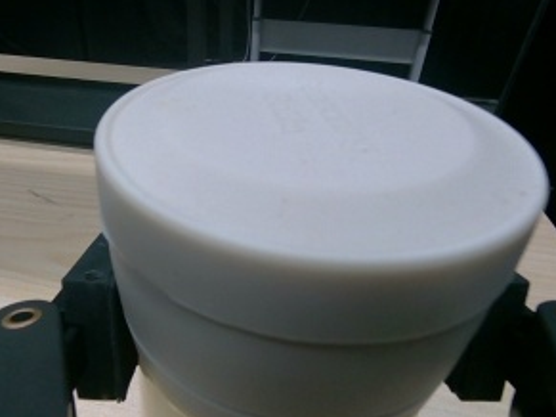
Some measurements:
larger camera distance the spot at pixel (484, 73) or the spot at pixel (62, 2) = The spot at pixel (484, 73).
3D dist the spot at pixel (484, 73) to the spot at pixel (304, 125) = 2.48 m.
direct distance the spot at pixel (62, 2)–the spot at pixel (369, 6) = 1.31 m.
